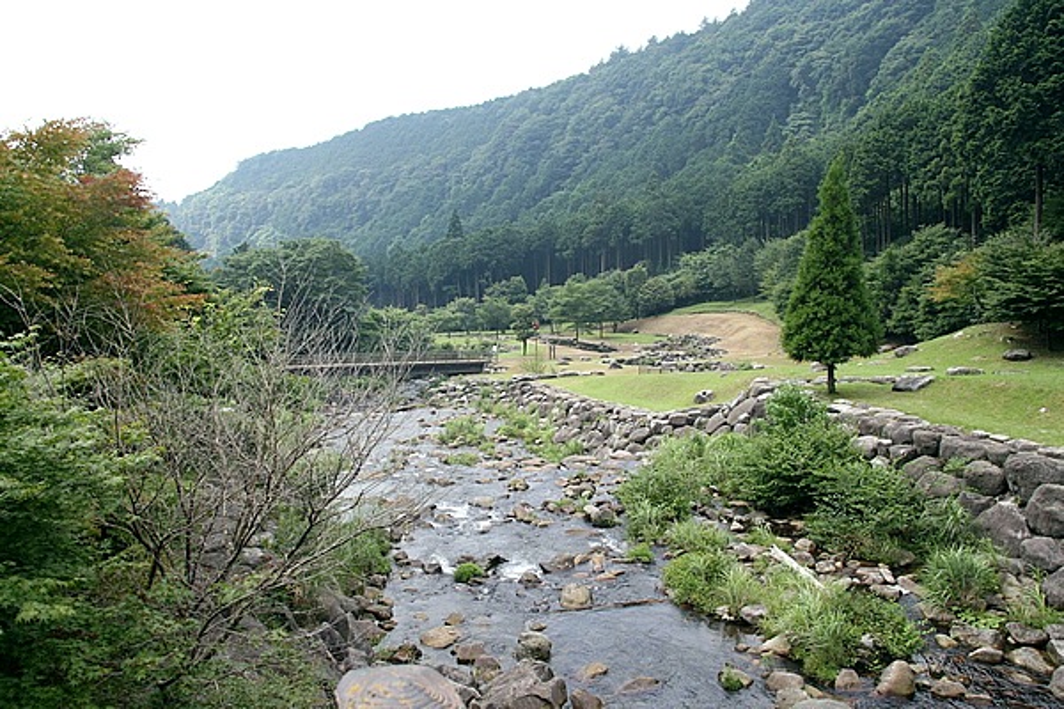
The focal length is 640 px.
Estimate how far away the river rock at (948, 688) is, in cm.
679.7
